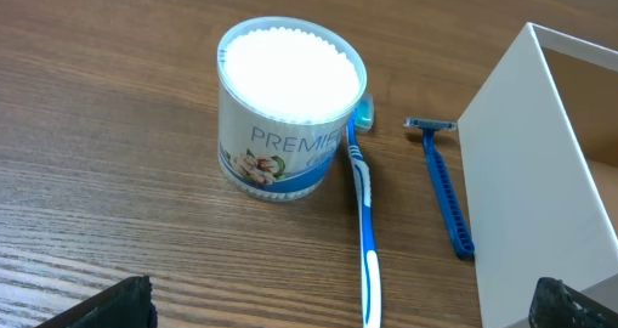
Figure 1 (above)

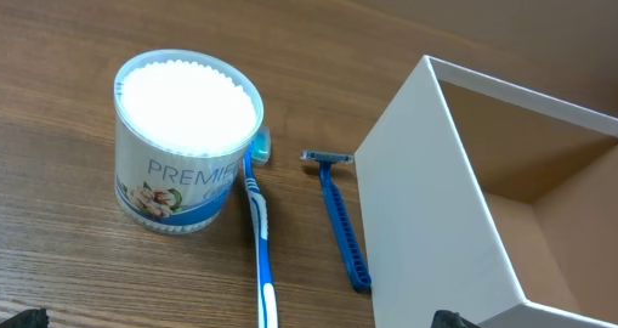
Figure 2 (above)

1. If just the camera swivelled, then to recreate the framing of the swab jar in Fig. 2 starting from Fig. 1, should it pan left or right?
right
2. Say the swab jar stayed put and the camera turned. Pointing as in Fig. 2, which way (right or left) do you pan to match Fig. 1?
left
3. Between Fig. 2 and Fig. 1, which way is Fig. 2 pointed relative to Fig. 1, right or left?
right
